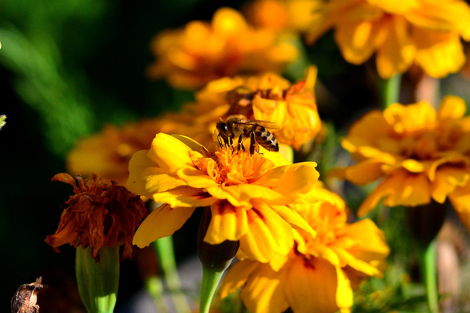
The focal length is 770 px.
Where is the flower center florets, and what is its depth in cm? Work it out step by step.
Position in the image: (232, 166)
Edges: (196, 165), (265, 166)
Size in pixels = sqrt((265 - 196)^2 + (166 - 165)^2) = 69 px
True size: about 1.5 cm
Depth = focal length * true size / size in pixels = 770 * 1.5 / 69 = 16.7 cm
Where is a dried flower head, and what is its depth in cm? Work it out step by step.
Position in the image: (98, 216)
Edges: (61, 214), (144, 216)
Size in pixels = sqrt((144 - 61)^2 + (216 - 214)^2) = 83 px
True size: about 1.8 cm
Depth = focal length * true size / size in pixels = 770 * 1.8 / 83 = 16.7 cm
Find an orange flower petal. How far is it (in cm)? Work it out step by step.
Position in the image: (161, 224)
Edges: (132, 241), (194, 207)
Size in pixels = sqrt((194 - 132)^2 + (241 - 207)^2) = 71 px
True size: about 1.4 cm
Depth = focal length * true size / size in pixels = 770 * 1.4 / 71 = 15.2 cm
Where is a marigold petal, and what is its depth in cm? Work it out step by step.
Position in the image: (399, 191)
Edges: (360, 205), (430, 182)
Size in pixels = sqrt((430 - 360)^2 + (205 - 182)^2) = 74 px
True size: about 1.8 cm
Depth = focal length * true size / size in pixels = 770 * 1.8 / 74 = 18.7 cm
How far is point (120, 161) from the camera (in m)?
0.24
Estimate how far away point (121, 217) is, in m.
0.16
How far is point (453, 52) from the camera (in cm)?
23.1
